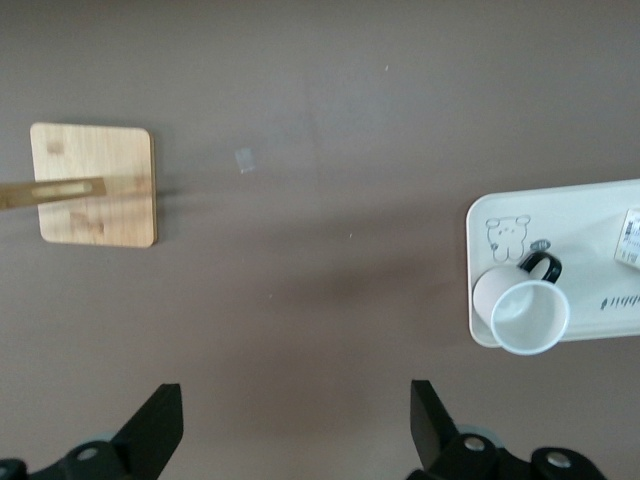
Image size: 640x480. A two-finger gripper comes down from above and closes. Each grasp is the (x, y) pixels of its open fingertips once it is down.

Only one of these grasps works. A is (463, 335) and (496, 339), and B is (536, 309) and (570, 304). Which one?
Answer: B

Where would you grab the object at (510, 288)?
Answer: [[463, 311], [505, 313]]

